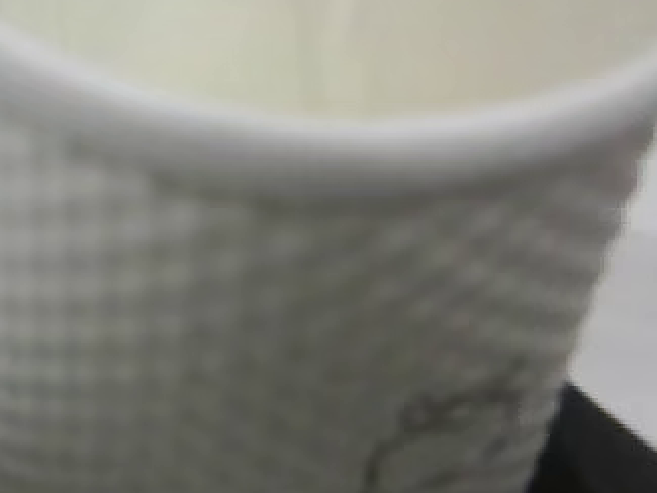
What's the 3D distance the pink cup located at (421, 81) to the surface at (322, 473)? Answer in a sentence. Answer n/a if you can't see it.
n/a

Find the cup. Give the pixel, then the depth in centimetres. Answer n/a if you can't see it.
(271, 360), 6.7 centimetres

